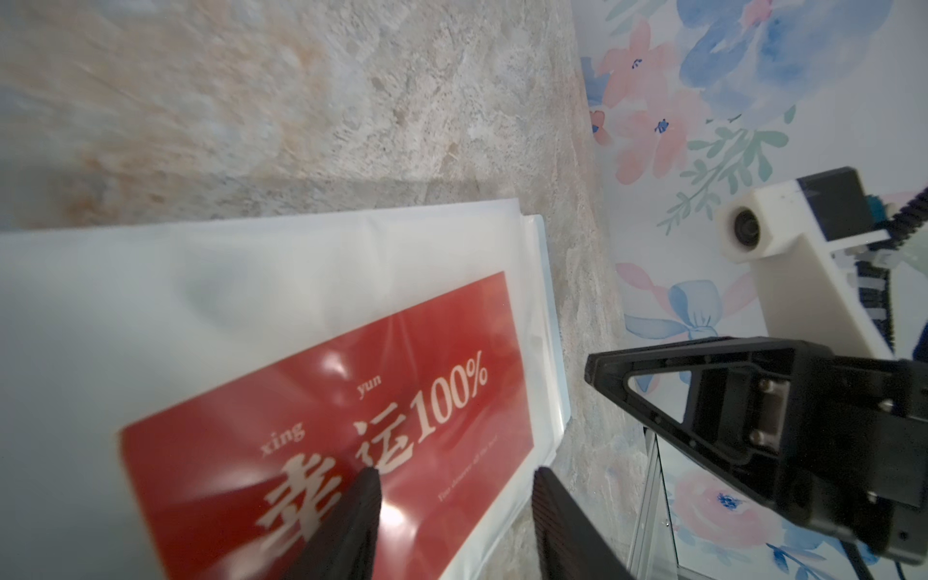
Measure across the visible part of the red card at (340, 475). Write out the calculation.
True size: about 15.1 cm
Edges: (157, 548), (527, 401)
Size in pixels = sqrt((527 - 157)^2 + (548 - 401)^2) = 398 px
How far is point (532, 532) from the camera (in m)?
0.201
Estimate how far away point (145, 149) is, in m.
0.076
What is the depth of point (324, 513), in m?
0.085
